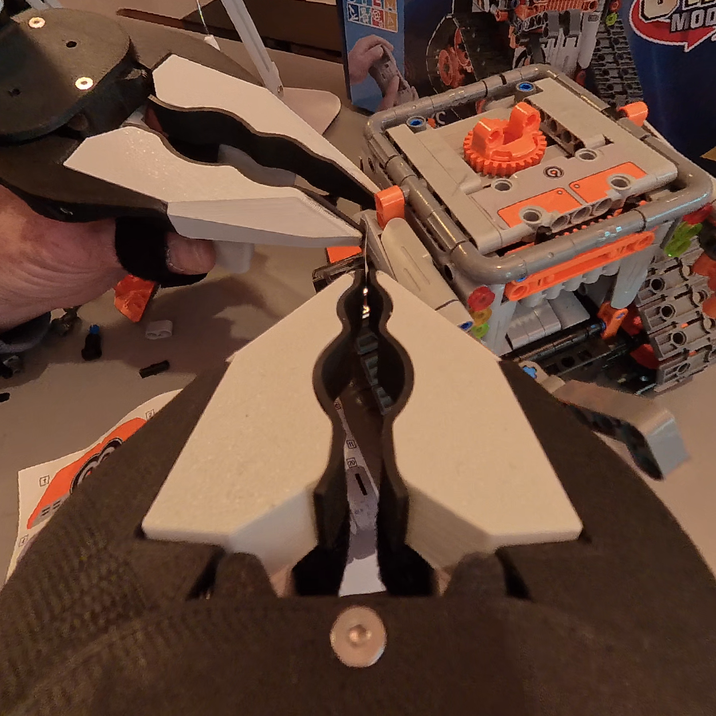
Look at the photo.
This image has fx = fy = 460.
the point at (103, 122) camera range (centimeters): 17
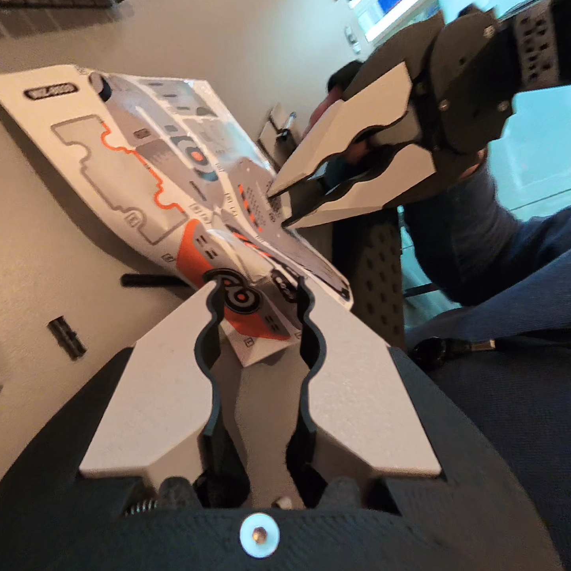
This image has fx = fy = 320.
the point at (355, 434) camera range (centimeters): 7
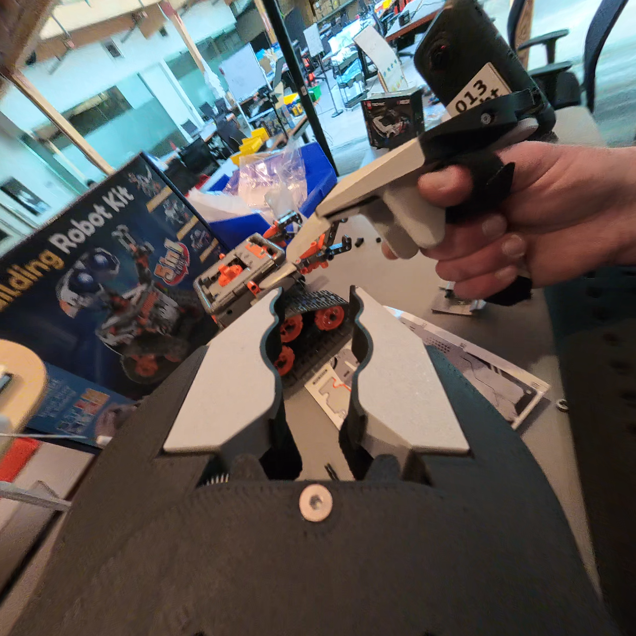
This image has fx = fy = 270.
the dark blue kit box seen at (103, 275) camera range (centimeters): 31
